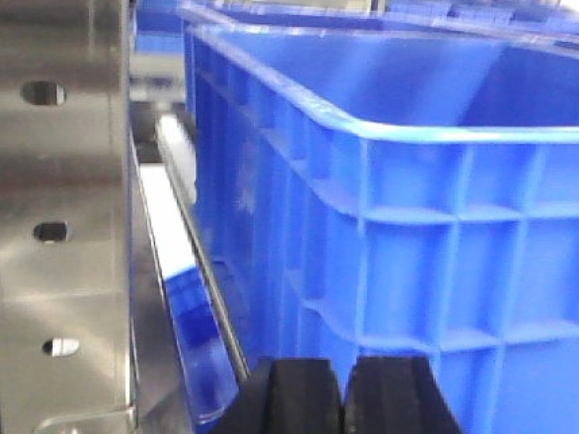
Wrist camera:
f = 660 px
<question>Where along the depth axis is point (249, 324), counting from the camera, in cm?</question>
<answer>40.1</answer>
<question>Tell me which of point (555, 174) and point (440, 101) is more distant from the lens.</question>
<answer>point (440, 101)</answer>
<question>Tell me the distance between point (536, 154) and point (249, 324). In cm, please.</question>
<answer>22.3</answer>
<question>How far is point (460, 202) located from point (89, 61), in cm?</question>
<answer>13.1</answer>
<question>Could you figure out which of point (321, 219) and point (89, 61) is farther away?</question>
<answer>point (321, 219)</answer>
<question>depth of point (536, 154)
In cm, please.</question>
<answer>22.5</answer>
